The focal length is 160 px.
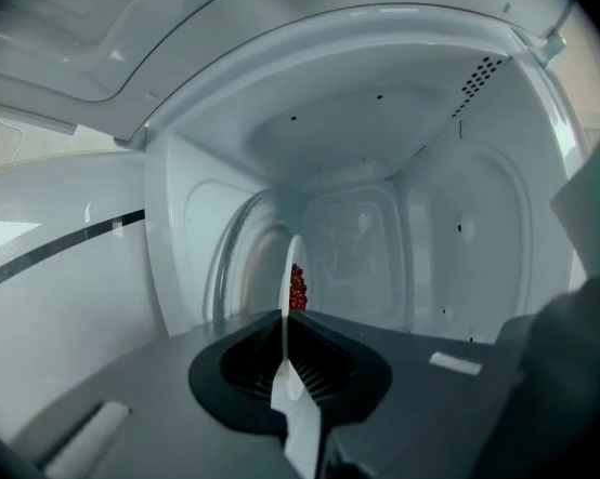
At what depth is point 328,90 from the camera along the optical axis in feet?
0.196

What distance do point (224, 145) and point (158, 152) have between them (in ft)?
0.131

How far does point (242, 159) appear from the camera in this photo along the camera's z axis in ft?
0.362

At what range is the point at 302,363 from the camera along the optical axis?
88 millimetres

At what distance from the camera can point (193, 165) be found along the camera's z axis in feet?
0.254

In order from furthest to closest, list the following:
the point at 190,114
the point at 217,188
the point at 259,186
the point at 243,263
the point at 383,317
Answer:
the point at 383,317 → the point at 259,186 → the point at 243,263 → the point at 217,188 → the point at 190,114

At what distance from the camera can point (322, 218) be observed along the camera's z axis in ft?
0.916

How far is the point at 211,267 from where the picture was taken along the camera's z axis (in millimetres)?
88

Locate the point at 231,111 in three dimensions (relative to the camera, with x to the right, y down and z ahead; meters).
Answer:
(-0.032, -0.061, 0.061)

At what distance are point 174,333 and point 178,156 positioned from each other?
0.100m

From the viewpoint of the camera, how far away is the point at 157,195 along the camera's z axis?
6.5cm

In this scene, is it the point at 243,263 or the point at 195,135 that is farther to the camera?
the point at 243,263

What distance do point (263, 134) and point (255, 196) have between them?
0.194ft

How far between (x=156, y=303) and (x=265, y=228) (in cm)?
10.9

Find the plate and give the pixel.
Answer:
[291, 256]

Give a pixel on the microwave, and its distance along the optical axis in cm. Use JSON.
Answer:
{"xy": [376, 176], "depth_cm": 22.8}

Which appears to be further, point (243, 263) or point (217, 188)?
point (243, 263)

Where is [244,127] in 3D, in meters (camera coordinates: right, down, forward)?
(-0.030, -0.062, 0.075)

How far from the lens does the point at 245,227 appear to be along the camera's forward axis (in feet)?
0.403
